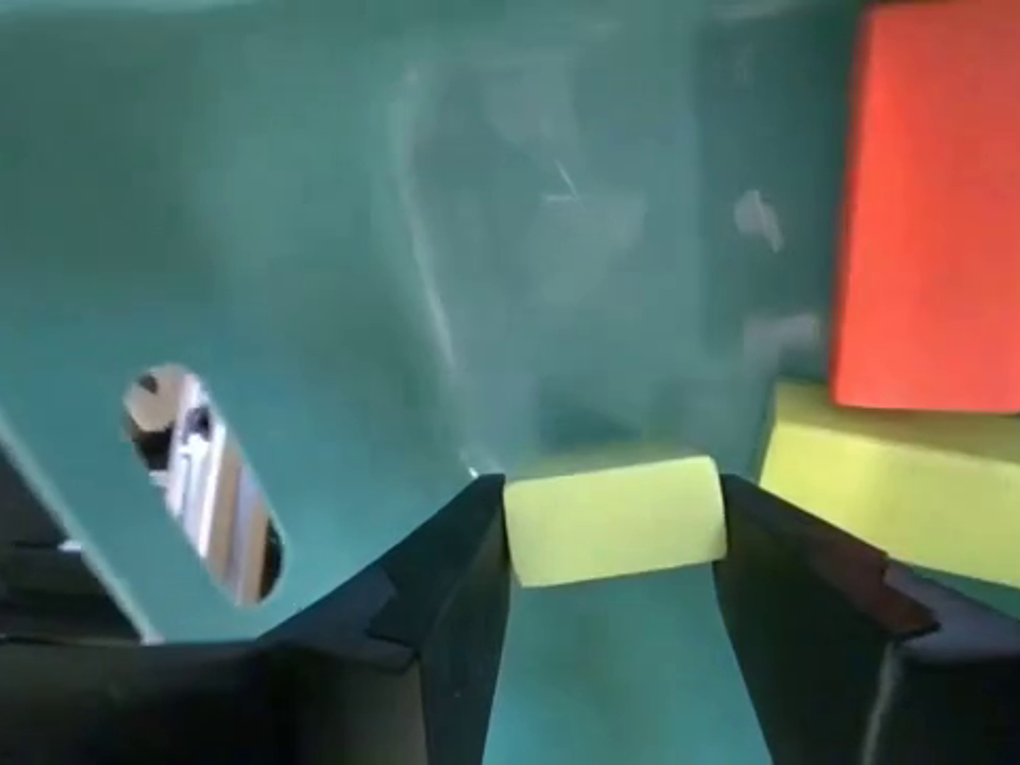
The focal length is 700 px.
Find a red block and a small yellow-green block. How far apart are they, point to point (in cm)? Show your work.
Red block: at (965, 202), depth ≈ 9.4 cm
Small yellow-green block: at (615, 517), depth ≈ 9.4 cm
Gap across the image ≈ 6.4 cm
Depth gap = 9.4 - 9.4 = 0.0 cm
Straight-line distance = sqrt(gap across the image^2 + depth gap^2) = sqrt(6.4^2 + 0.0^2) = 6.4 cm
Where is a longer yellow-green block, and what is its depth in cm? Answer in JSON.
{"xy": [955, 500], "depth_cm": 12.4}
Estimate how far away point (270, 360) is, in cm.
12.7
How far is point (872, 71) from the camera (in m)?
0.089
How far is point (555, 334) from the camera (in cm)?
14.7
